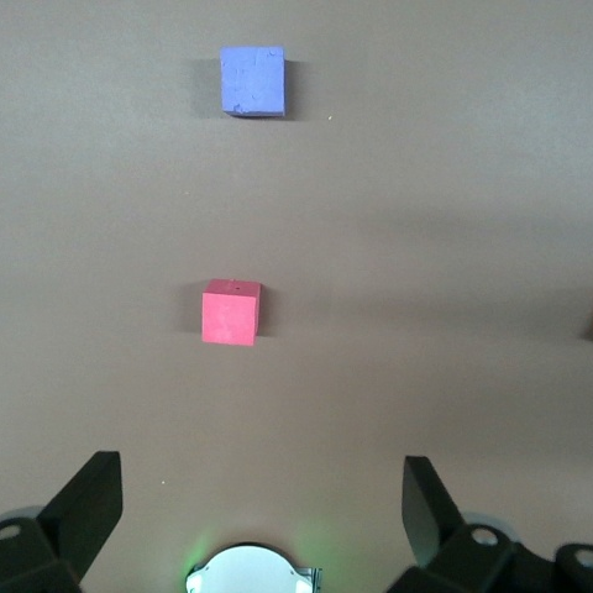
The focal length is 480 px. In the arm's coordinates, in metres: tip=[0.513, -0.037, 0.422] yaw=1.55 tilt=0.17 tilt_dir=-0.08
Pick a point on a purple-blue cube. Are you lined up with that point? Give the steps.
Purple-blue cube: pixel (252, 71)
Spot straight below the gripper: (287, 262)
Offset right in the picture ≈ -0.027 m
Offset up in the picture ≈ 0.201 m
Picture right, in the arm's axes = (cos(yaw), sin(yaw)) = (cos(1.55), sin(1.55)) = (0.021, 1.000)
Picture up, in the arm's axes = (-sin(yaw), cos(yaw)) = (-1.000, 0.021)
Move = offset right · picture right + offset up · picture up = -0.027 · (0.021, 1.000) + 0.201 · (-1.000, 0.021) = (-0.202, -0.023) m
New position = tip + move = (0.513, -0.037) + (-0.202, -0.023) = (0.311, -0.060) m
Distance to move = √((-0.202)² + (-0.023)²) = 0.203 m
Lined up (within 0.02 m)? 0.203 ≥ 0.02, so no
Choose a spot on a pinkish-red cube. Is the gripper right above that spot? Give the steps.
Pinkish-red cube: pixel (230, 302)
Spot straight below the gripper: (287, 262)
Offset right in the picture ≈ -0.063 m
Offset up in the picture ≈ -0.033 m
Picture right, in the arm's axes = (cos(yaw), sin(yaw)) = (cos(1.55), sin(1.55)) = (0.021, 1.000)
Picture up, in the arm's axes = (-sin(yaw), cos(yaw)) = (-1.000, 0.021)
Move = offset right · picture right + offset up · picture up = -0.063 · (0.021, 1.000) + (-0.033) · (-1.000, 0.021) = (0.032, -0.064) m
New position = tip + move = (0.513, -0.037) + (0.032, -0.064) = (0.545, -0.101) m
Distance to move = √(0.032² + (-0.064)²) = 0.072 m
Lined up (within 0.02 m)? 0.072 ≥ 0.02, so no
